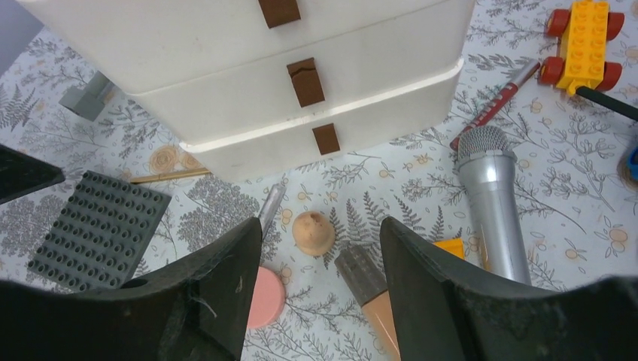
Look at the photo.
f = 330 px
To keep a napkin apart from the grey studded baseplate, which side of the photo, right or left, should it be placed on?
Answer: Right.
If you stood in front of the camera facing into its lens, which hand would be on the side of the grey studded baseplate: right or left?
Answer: Right.
